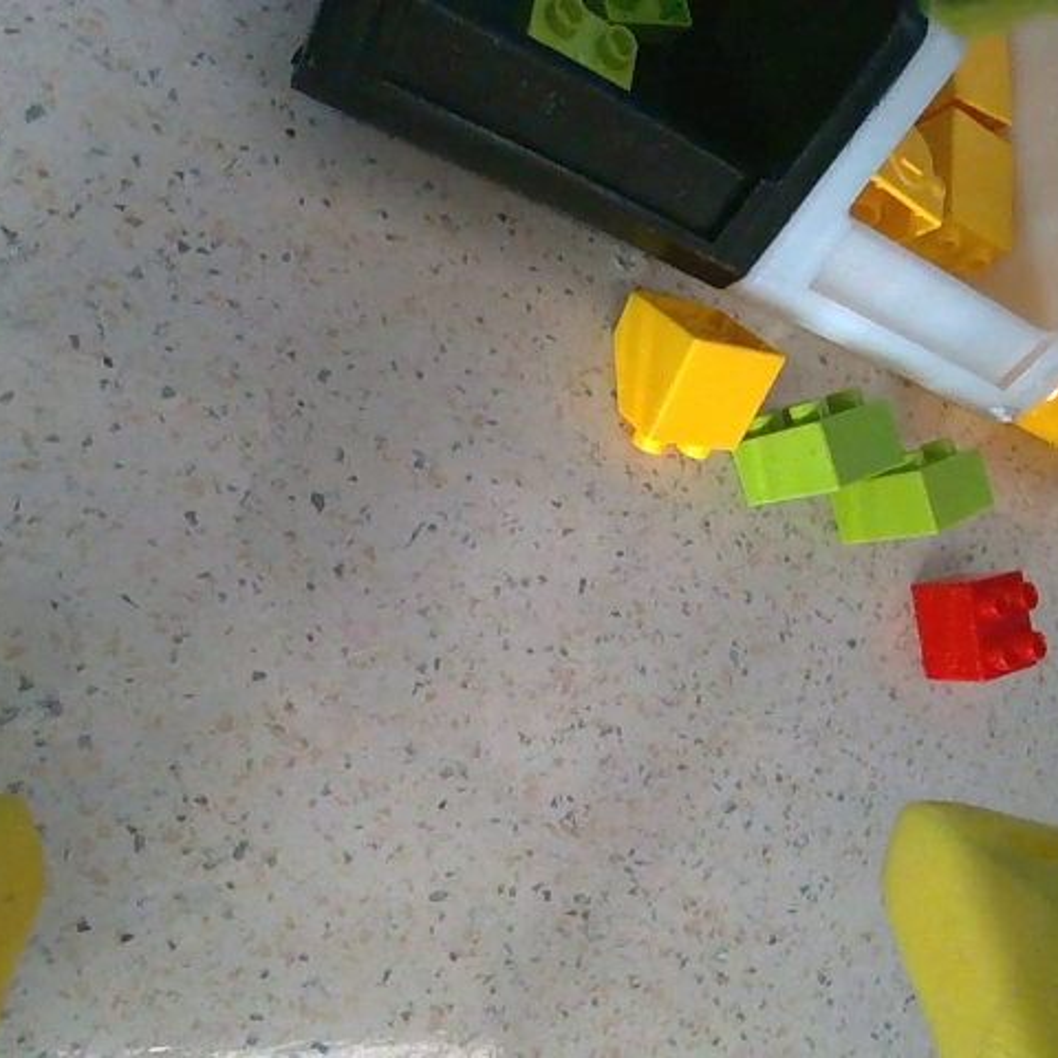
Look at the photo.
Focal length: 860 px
A person faces the camera. To push the red brick at (977, 629) toward the yellow brick at (691, 371), which way should they slide it, their left or right?
[1] right
[2] left
[1]

If you flipped this picture across its vertical axis, on which side of the yellow brick at (691, 371) would the red brick at (977, 629) be: right or left?
[1] left
[2] right
[1]

